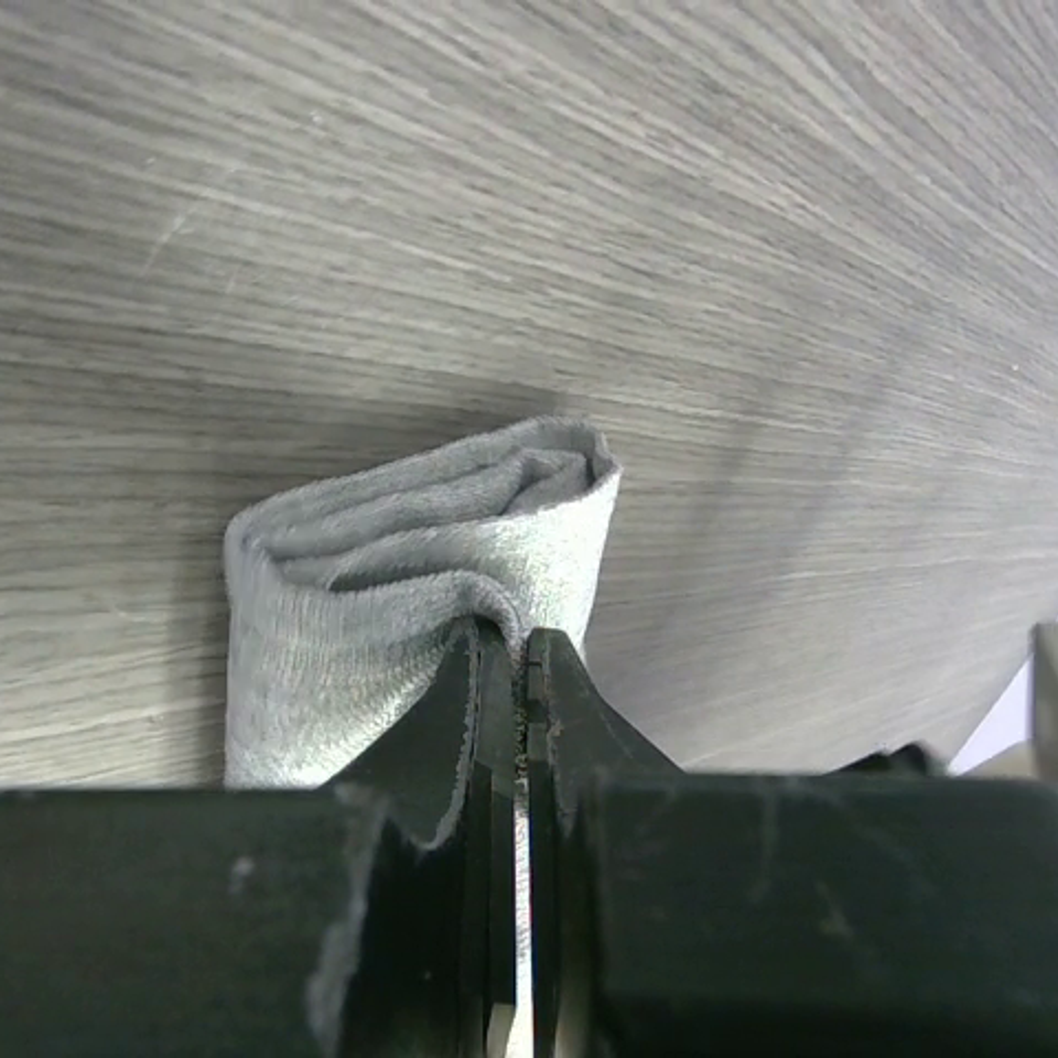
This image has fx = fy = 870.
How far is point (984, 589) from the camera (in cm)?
47.1
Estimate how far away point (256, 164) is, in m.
0.109
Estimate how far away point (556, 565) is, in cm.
14.7
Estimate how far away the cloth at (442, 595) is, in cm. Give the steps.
Real size ≈ 6.5 cm
Endpoints: (229, 658), (601, 549)
Size in the image = √((601 - 229)² + (658 - 549)²) = 388 px
Distance = focal length · real size / size in the image = 870 · 6.5 / 388 = 14.6 cm
